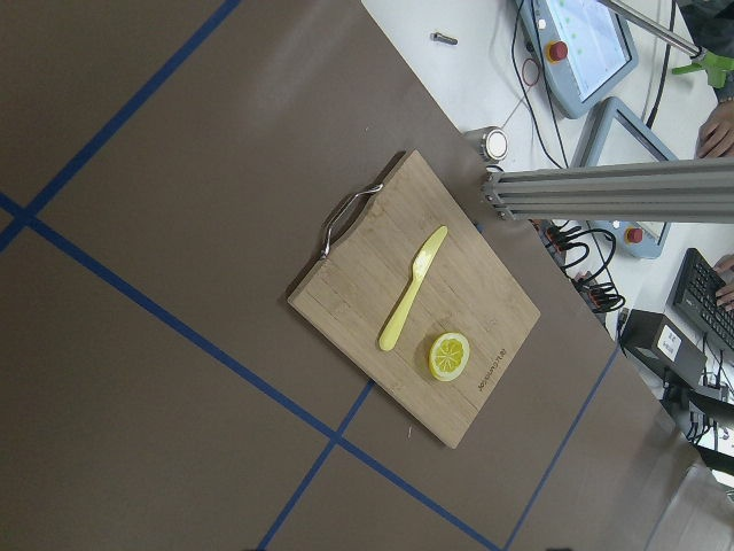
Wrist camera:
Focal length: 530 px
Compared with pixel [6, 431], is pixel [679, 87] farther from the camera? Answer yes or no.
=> Yes
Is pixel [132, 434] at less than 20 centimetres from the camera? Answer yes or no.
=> No
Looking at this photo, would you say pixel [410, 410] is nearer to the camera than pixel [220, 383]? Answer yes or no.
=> No
